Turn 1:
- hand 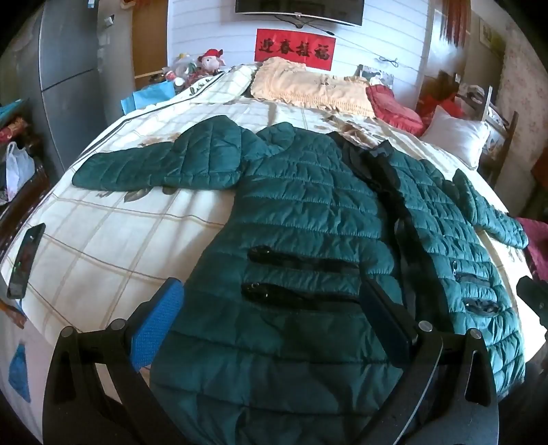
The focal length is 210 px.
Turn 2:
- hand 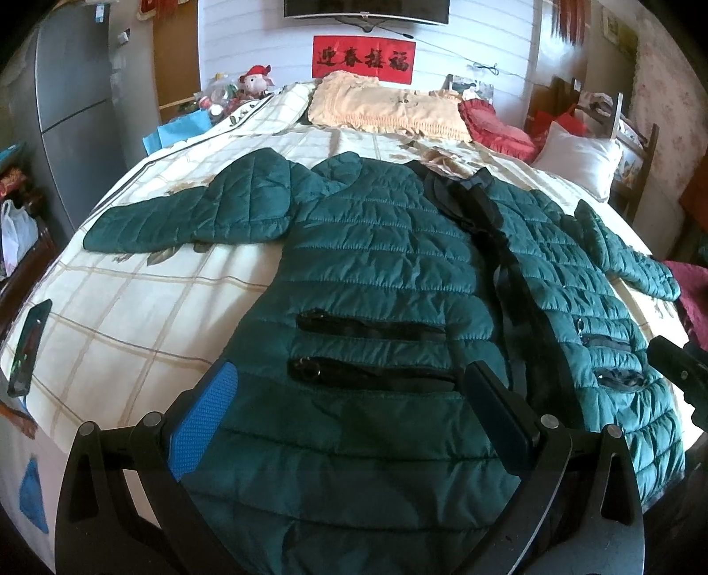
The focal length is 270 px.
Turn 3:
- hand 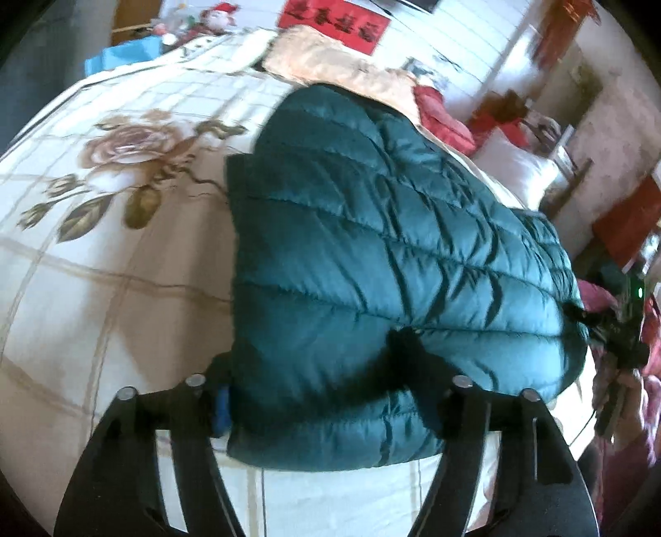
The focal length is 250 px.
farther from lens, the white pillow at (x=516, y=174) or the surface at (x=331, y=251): the white pillow at (x=516, y=174)
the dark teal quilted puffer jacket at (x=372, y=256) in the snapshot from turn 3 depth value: 10.8 cm
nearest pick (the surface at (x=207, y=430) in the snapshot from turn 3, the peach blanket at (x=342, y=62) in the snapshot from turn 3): the surface at (x=207, y=430) in the snapshot from turn 3
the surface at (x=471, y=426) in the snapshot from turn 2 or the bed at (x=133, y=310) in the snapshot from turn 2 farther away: the bed at (x=133, y=310) in the snapshot from turn 2
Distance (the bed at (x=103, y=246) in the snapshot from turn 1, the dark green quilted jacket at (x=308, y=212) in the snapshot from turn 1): 27.4 cm
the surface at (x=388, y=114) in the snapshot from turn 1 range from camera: 85.0 cm
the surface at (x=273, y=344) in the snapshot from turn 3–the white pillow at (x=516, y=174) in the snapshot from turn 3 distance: 111.3 cm
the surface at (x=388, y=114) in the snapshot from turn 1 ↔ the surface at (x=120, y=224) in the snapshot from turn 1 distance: 115.5 cm
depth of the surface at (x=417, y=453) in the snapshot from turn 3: 10.0 cm
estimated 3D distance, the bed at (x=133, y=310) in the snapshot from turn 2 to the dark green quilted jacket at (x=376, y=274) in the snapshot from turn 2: 26.0 cm
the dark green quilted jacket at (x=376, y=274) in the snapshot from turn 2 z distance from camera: 23.1 cm
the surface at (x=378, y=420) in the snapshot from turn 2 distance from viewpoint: 14.1 cm
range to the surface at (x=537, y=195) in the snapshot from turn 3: 73.2 cm
